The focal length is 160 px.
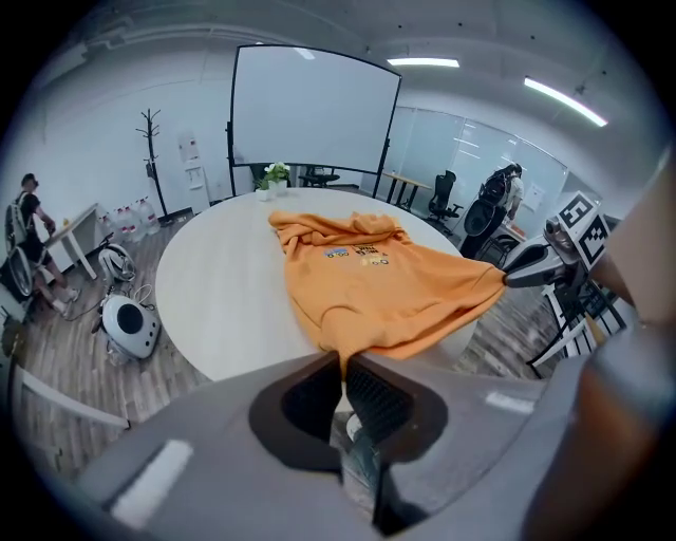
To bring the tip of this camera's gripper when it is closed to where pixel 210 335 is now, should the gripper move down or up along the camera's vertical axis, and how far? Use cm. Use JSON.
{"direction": "down", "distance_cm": 3.6}

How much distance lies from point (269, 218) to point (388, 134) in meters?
1.343

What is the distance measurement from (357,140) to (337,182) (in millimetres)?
3251

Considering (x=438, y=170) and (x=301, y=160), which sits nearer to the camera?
(x=301, y=160)

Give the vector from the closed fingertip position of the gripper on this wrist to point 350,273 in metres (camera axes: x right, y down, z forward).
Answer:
(0.009, -0.054, 0.176)

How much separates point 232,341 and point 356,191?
15.054ft

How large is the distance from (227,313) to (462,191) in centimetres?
391.6

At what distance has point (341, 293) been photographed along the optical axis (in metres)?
0.234

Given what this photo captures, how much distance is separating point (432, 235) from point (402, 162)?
3711mm

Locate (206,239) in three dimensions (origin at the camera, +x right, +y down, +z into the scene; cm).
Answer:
(-36.5, -9.4, 35.7)

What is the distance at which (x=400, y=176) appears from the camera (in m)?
2.571

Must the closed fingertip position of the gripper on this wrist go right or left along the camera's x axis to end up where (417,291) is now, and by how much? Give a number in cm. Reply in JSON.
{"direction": "right", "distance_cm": 13.1}

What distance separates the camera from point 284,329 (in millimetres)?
219

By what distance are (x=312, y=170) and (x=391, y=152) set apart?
2107 millimetres

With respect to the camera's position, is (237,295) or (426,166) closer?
(237,295)

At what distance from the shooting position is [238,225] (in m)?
0.430

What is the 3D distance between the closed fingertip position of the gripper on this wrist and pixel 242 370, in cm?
15.5

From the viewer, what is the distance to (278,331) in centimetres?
21.4

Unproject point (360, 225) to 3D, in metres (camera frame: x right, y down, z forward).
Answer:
(0.051, -0.120, 0.387)

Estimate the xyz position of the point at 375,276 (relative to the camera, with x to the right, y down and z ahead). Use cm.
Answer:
(6.5, 0.5, 29.1)

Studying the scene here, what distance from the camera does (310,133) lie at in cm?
92.2

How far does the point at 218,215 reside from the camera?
471mm

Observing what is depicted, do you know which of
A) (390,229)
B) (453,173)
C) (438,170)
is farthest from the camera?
(438,170)

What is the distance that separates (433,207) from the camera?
270.5cm

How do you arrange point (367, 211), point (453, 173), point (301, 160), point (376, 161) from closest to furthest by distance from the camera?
point (367, 211), point (301, 160), point (376, 161), point (453, 173)

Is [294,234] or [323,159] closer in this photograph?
[294,234]

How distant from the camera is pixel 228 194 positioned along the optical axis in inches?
91.52
